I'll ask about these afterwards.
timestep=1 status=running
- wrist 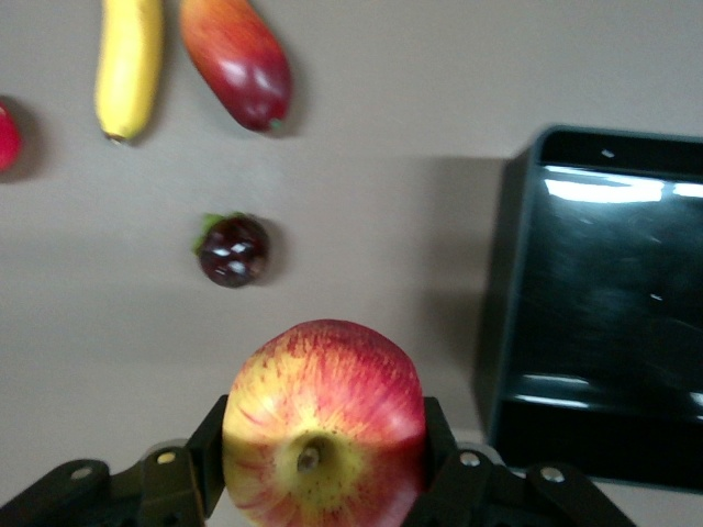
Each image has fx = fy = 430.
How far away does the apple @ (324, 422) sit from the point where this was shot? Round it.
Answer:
Maybe 0.12 m.
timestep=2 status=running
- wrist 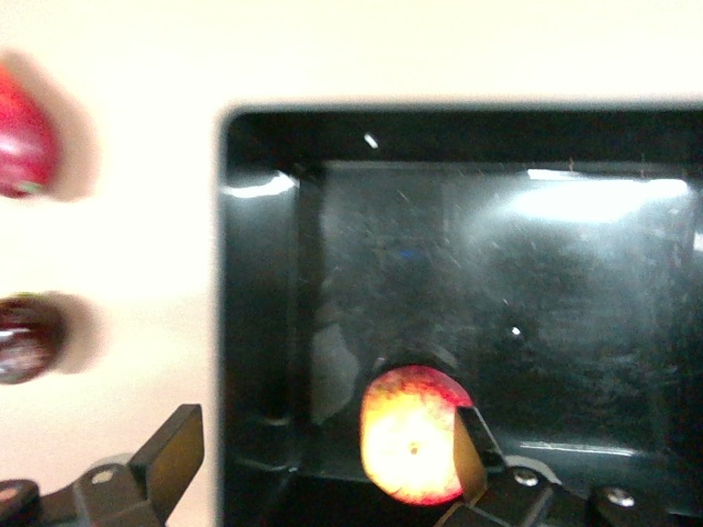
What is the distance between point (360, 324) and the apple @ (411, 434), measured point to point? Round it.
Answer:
Somewhere around 0.09 m.
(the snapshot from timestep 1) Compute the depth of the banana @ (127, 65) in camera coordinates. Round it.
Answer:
Somewhere near 0.33 m.
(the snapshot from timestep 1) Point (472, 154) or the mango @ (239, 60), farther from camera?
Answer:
The farther one is point (472, 154).
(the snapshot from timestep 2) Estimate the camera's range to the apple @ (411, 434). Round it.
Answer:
I'd estimate 0.22 m.
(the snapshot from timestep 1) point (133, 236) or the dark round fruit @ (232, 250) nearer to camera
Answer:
The dark round fruit @ (232, 250) sits closer.
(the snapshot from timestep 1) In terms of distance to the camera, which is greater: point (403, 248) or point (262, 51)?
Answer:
Farther: point (403, 248)
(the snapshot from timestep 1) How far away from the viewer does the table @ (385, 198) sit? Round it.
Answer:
It's roughly 0.38 m from the lens.
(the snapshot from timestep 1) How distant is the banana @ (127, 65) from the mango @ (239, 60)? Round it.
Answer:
About 0.10 m.
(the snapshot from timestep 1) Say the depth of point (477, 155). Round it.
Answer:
Roughly 0.37 m from the viewpoint.
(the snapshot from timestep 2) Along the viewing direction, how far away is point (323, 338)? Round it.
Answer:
0.29 m.
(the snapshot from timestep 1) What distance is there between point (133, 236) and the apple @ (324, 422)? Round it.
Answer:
That's roughly 0.34 m.
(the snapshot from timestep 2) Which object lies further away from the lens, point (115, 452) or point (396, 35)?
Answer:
Point (115, 452) is further.
